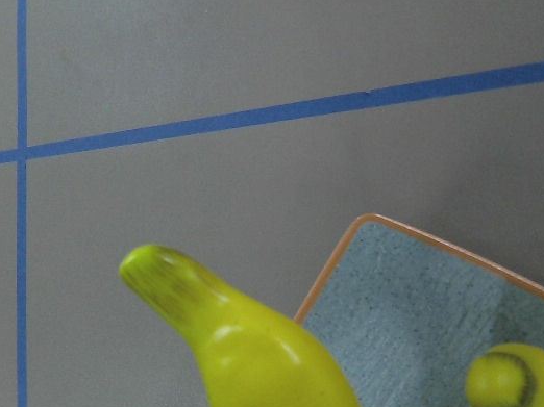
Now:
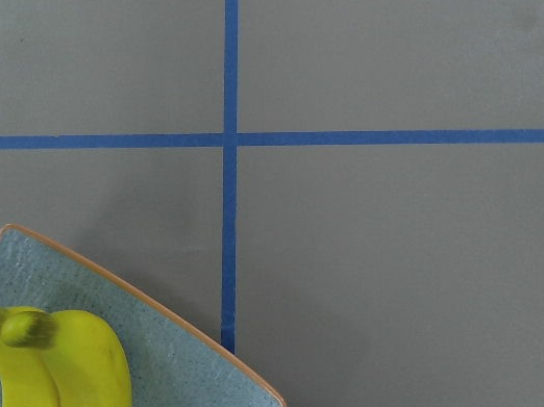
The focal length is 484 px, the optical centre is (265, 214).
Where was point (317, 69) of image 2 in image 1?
out of view
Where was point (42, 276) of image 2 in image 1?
[409, 286]
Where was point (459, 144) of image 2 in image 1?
out of view
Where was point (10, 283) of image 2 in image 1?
[361, 297]
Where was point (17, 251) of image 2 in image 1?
[373, 252]
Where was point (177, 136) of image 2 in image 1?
out of view
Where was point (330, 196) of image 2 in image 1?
out of view
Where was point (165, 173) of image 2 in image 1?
[539, 121]
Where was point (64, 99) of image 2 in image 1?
[370, 39]
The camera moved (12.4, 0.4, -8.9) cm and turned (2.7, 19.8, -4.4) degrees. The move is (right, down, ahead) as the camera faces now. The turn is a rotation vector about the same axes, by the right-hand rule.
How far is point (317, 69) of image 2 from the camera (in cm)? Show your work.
In image 1: out of view, so can't triangulate
Depth ≈ 36.5 cm
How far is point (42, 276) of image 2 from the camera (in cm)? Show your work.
In image 1: (409, 286)
Lens distortion: small
With the camera's turn undone = (409, 286) rotated by (-2.7, -19.8, 4.4) degrees = (232, 311)
Shift in x = 232 − 42 = 190 px
Pixels from centre = 232 − 265 = -33 px
Depth = (focal length × move right − pixels from centre × move ahead) / shift = (484 × 12.4 − (-33) × (-8.9)) / 190 = (6001.6 − 293.7) / 190 = 5707.9 / 190 = 30.0 cm
